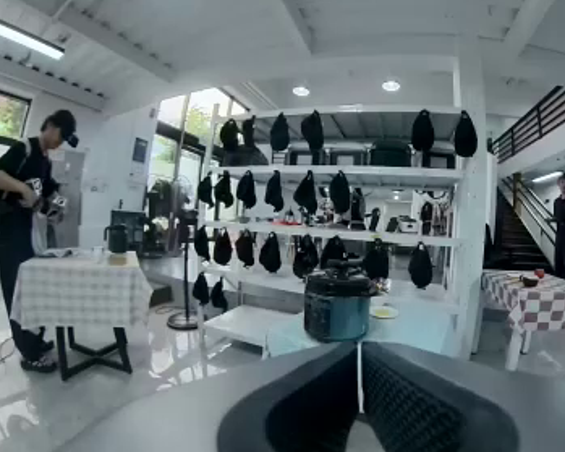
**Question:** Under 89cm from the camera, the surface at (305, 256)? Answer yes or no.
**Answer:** No

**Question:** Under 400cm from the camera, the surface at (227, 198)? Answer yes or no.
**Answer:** Yes

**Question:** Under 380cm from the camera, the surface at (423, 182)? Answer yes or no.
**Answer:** Yes

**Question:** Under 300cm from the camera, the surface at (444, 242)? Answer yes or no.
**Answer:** Yes

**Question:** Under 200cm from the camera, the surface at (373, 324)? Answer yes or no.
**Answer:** Yes

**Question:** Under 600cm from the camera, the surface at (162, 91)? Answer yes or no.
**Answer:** Yes

